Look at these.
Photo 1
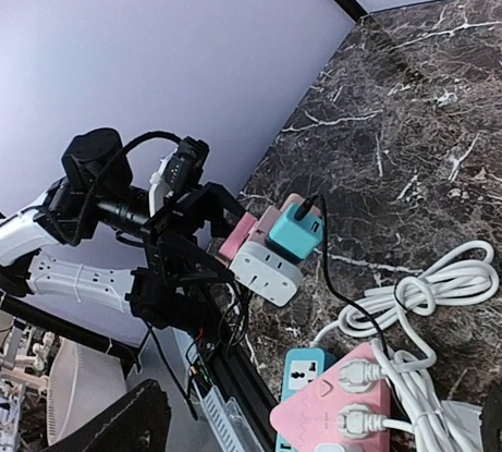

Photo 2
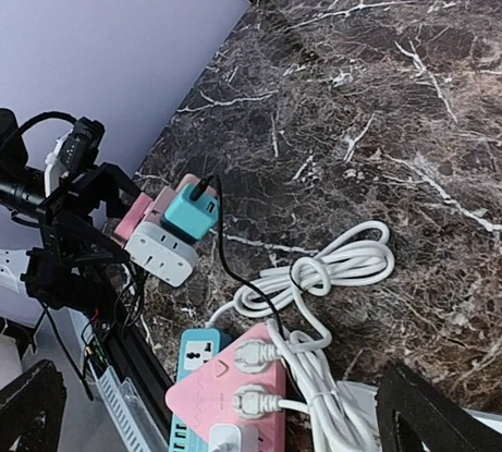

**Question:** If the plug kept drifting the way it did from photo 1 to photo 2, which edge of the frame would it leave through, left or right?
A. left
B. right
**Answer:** A. left

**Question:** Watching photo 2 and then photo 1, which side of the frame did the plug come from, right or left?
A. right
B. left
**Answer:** B. left

